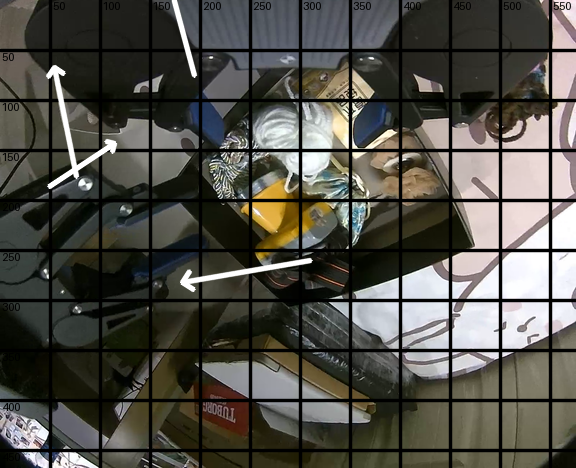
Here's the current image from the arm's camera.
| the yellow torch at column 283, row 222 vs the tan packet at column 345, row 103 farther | The yellow torch |
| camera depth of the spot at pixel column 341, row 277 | 20.9 cm |
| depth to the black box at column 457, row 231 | 17.7 cm |
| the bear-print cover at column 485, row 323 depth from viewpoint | 27.6 cm |
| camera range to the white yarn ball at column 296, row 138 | 17.9 cm |
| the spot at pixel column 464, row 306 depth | 27.3 cm |
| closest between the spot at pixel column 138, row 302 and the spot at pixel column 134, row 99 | The spot at pixel column 134, row 99 |
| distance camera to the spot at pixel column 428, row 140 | 18.0 cm |
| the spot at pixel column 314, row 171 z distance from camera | 19.1 cm |
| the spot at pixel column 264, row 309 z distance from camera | 33.3 cm |
